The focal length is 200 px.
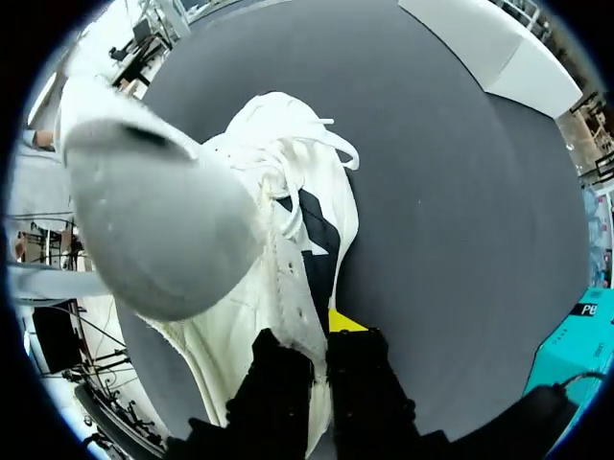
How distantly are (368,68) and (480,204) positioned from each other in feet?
0.702

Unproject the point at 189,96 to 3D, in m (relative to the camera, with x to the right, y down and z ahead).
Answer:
(-0.221, -0.235, 0.222)

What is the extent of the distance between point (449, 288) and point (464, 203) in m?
0.085

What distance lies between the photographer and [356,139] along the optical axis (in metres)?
0.180

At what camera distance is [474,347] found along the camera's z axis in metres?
0.145

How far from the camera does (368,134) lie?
7.06 inches

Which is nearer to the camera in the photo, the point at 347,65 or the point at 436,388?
the point at 436,388

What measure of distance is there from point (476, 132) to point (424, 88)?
0.085 m

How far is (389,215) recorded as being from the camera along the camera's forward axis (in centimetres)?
17.0

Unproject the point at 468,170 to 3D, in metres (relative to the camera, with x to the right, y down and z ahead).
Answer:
(0.157, -0.070, 0.165)

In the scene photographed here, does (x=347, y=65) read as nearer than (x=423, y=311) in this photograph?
No

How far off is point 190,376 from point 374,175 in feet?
1.067

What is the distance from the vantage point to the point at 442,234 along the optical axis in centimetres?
16.3

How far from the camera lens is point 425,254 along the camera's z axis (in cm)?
16.3

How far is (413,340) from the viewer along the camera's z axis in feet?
0.511

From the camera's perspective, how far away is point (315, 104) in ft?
0.621

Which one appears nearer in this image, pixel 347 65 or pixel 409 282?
pixel 409 282

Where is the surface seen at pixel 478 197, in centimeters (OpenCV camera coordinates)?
(16.4, -4.0, 16.1)

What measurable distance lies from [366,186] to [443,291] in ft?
0.400

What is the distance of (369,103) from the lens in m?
0.183

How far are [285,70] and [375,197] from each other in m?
0.216
